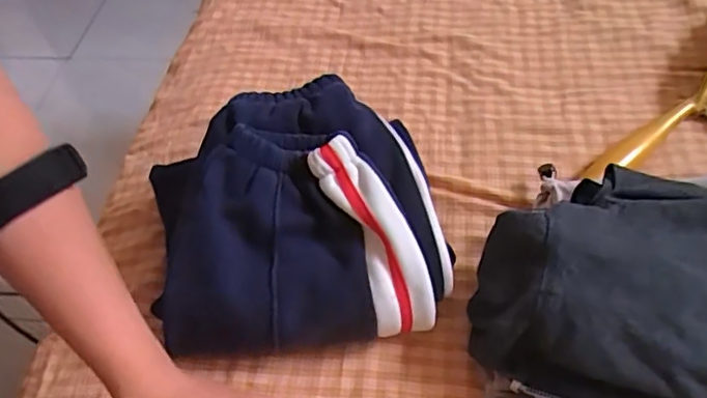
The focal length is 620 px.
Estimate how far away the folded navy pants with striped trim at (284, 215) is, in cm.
49.7
